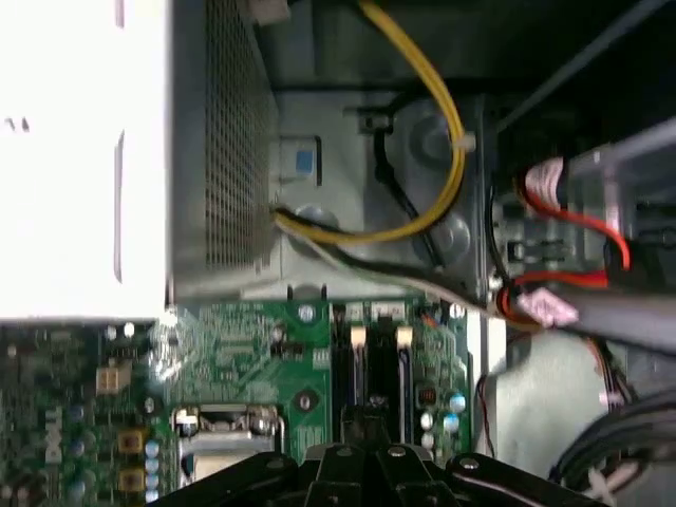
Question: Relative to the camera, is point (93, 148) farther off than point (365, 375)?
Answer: No

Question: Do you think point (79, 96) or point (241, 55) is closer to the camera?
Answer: Point (79, 96)

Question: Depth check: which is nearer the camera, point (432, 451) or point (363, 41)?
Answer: Point (363, 41)

